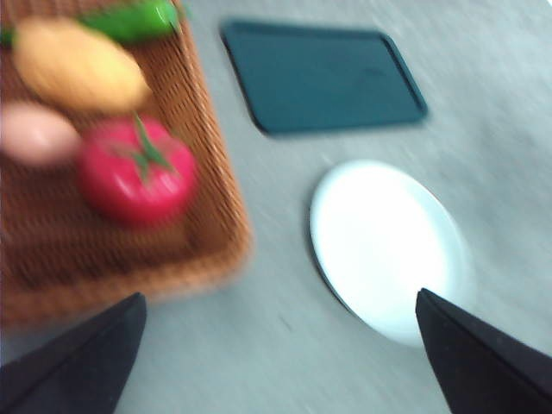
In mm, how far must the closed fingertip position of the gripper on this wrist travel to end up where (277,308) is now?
234

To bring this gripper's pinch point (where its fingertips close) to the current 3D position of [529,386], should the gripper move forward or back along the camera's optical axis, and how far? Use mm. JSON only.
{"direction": "back", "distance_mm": 50}

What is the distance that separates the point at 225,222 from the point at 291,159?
5.86 inches

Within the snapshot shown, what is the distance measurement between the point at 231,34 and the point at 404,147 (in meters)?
0.26

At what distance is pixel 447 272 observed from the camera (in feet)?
1.43

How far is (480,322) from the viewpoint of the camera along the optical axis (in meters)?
0.10

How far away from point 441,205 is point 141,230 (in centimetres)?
33.1

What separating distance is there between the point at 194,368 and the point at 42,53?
266 millimetres

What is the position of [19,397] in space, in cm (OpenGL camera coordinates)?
(-4.8, -3.5, -7.2)

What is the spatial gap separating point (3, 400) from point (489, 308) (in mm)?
474

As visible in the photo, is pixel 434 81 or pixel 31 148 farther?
pixel 434 81

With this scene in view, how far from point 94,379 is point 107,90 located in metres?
0.27

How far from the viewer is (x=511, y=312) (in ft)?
1.49

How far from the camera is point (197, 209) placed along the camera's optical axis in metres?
0.33

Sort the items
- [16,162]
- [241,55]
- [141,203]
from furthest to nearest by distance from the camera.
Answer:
[241,55] → [16,162] → [141,203]

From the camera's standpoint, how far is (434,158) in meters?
0.52

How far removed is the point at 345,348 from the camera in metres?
0.36

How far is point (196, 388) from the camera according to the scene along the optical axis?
298mm

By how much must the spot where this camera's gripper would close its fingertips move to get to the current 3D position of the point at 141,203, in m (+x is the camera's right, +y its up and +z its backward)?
(-0.098, 0.033, -0.145)

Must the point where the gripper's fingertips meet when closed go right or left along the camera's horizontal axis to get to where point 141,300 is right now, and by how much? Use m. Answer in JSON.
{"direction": "left", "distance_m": 0.044}

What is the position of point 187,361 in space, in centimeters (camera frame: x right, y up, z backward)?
(-7.3, -11.9, -30.3)

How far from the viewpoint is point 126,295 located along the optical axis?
25.0 centimetres

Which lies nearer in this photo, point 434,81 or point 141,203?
point 141,203

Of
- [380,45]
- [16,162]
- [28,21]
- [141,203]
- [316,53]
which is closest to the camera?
[141,203]

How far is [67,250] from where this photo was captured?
299 millimetres

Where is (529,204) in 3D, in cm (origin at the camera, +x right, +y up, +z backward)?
(34.8, 0.4, -55.6)

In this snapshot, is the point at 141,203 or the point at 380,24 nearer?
the point at 141,203
